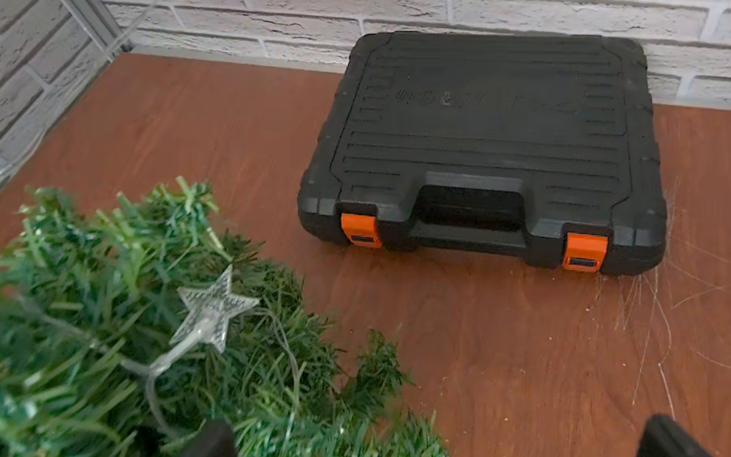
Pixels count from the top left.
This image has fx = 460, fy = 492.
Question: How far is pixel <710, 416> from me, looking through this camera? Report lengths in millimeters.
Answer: 361 millimeters.

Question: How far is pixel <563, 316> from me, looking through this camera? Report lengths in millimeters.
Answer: 430 millimeters.

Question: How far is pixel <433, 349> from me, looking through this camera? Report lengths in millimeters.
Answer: 449 millimeters.

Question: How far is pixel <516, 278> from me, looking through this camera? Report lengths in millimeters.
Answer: 459 millimeters.

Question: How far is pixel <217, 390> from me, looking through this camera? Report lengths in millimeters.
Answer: 199 millimeters.

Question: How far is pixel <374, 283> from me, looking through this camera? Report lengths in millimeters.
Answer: 497 millimeters.

